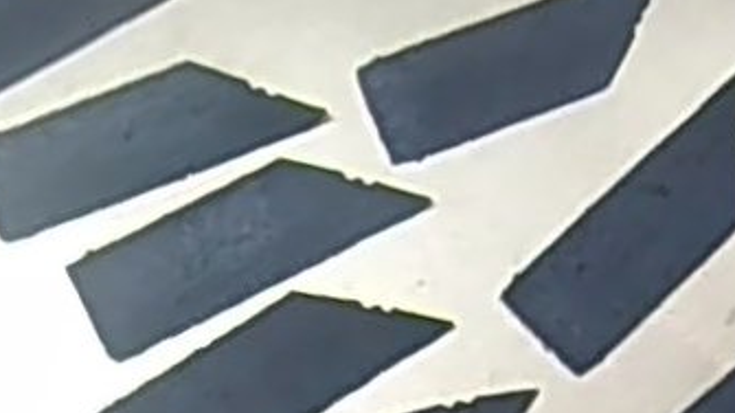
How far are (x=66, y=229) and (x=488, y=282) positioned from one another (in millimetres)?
82

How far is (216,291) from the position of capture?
0.294 meters

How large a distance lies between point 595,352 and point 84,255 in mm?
100

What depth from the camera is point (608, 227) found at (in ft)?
0.958

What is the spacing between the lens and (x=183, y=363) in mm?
292

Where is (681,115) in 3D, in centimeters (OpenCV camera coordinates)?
(6.2, -1.8, 29.8)

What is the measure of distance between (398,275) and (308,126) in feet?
0.119

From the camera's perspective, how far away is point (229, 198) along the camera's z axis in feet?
0.988

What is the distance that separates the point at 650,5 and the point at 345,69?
0.209 ft

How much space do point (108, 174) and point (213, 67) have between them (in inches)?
1.19

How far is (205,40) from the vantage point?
31.2 cm

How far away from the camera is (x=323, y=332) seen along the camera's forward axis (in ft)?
0.955

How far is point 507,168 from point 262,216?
1.93 inches

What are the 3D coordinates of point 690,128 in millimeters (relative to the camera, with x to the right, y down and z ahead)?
(64, -15, 297)

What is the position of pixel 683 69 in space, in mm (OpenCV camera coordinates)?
(63, -28, 301)

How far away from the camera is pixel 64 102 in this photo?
1.018ft

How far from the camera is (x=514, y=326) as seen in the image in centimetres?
28.7

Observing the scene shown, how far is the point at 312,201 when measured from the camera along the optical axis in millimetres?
300
